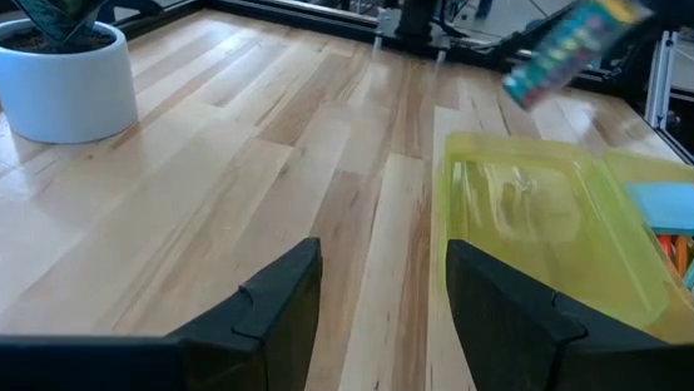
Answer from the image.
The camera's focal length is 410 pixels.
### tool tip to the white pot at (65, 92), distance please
It's 31.5 cm.

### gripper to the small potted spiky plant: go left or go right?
Left for the small potted spiky plant.

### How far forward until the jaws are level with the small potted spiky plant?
Around 22.5 cm forward.

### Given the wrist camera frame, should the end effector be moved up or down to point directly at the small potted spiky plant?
Up, in its own frame.

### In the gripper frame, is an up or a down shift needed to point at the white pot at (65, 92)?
You'd move up.

